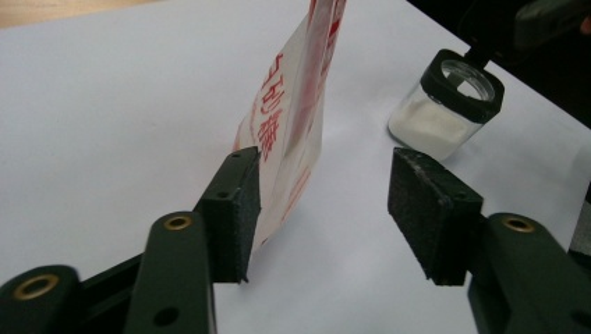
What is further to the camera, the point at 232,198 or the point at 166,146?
the point at 166,146

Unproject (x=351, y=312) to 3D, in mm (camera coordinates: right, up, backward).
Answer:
(41, -105, -217)

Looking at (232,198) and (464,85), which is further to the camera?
(464,85)

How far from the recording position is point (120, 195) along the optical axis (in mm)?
217

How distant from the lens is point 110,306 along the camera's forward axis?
64 millimetres

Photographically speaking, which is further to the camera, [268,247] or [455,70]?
[455,70]

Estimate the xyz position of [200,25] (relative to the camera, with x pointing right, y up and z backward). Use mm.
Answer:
(-111, 164, -349)

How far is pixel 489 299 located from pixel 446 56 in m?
0.288

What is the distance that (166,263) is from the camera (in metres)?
0.060

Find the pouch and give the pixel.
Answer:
(293,118)

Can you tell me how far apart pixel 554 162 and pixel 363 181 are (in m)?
0.289

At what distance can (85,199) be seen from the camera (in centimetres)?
20.9

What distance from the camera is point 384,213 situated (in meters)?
0.273

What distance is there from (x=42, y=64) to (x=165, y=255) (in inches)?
11.76

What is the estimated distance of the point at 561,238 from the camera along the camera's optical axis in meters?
0.318

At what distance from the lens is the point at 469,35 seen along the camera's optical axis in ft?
0.987

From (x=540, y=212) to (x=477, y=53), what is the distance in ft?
0.616

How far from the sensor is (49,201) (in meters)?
0.203
